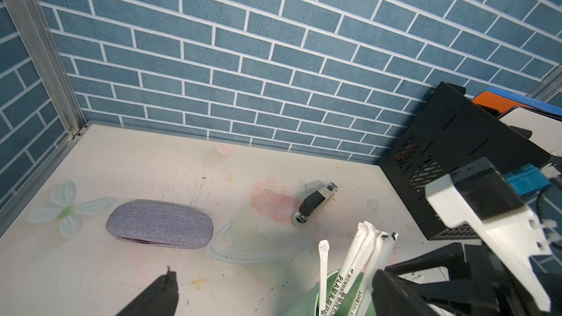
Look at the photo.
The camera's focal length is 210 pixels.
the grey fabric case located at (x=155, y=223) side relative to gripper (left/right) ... Left.
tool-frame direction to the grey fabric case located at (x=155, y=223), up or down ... Down.
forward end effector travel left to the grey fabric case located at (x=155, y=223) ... 0.20 metres.
